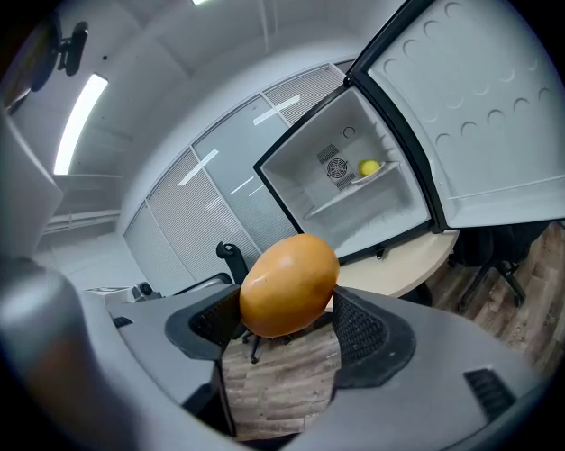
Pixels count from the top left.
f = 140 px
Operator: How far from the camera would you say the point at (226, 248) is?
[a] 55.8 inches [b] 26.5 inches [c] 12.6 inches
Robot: a
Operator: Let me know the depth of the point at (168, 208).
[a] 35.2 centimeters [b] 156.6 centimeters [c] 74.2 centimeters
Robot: b
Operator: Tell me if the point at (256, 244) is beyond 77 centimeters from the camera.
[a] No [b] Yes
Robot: b
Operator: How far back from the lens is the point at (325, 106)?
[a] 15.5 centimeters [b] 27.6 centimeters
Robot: b
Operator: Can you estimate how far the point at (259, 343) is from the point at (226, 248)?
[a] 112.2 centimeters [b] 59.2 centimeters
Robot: a
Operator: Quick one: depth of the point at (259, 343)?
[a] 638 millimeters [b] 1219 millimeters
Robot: b
